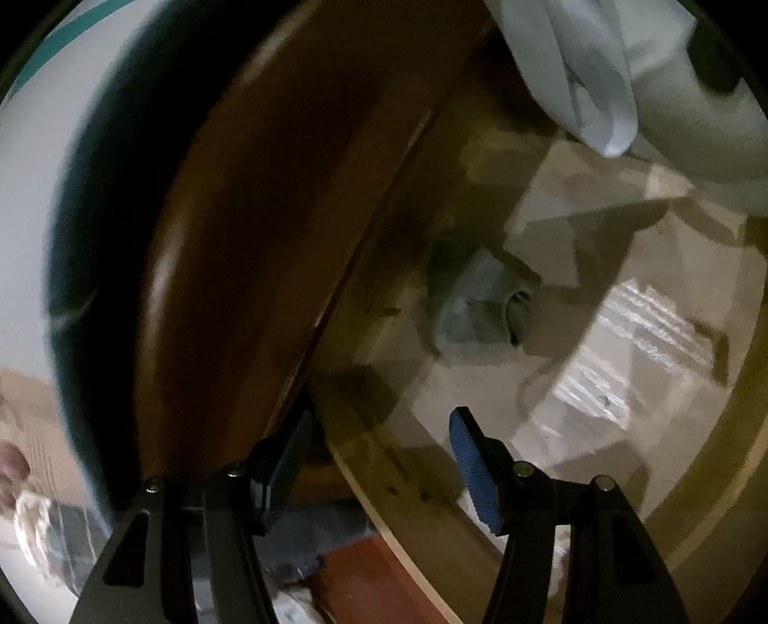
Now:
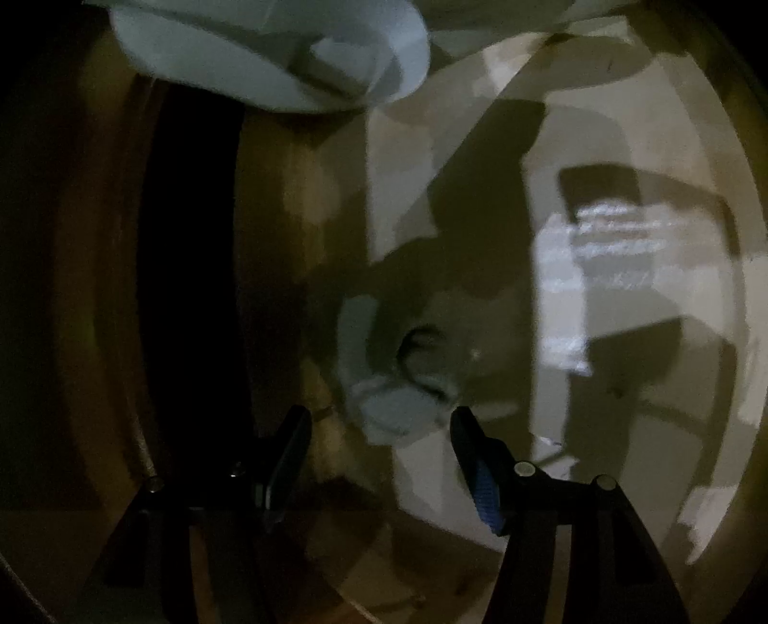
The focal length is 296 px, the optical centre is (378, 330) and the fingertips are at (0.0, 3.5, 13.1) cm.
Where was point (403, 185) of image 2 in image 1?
[548, 203]
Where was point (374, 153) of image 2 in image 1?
[544, 171]
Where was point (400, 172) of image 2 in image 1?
[551, 194]
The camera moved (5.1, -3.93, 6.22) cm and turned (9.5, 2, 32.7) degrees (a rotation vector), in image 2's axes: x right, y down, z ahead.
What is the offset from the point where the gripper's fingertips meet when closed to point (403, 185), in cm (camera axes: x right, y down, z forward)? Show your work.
In image 1: (548, 203)
Lens distortion: too large to triangulate
Depth by eye ~ 14.0 cm
Right of the camera ~ 1.3 cm
Down from the camera ~ -7.5 cm
Offset = (right, down, depth) - fingertips = (1.3, -7.5, 14.0) - (0.0, 3.5, 13.1) = (1.3, -11.0, 0.9) cm
Between the fingers? no
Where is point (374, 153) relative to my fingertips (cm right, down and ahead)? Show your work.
In image 1: (544, 171)
Lens distortion: too large to triangulate
Depth by eye ~ 15.1 cm
Right of the camera ~ -0.2 cm
Down from the camera ~ -10.3 cm
Offset = (right, down, depth) - fingertips = (-0.2, -10.3, 15.1) - (0.0, 3.5, 13.1) = (-0.2, -13.8, 2.0) cm
Between the fingers? no
